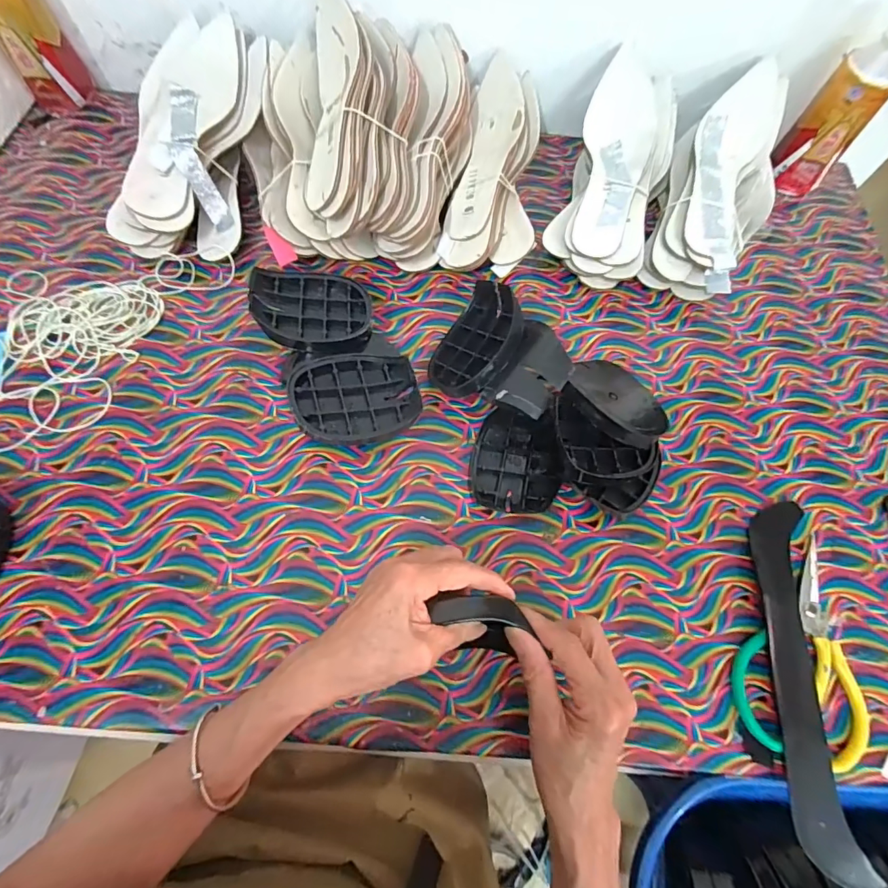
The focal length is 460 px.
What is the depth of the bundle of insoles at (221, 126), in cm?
53.4
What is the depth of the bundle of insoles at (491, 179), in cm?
54.5
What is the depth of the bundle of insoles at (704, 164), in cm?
55.1
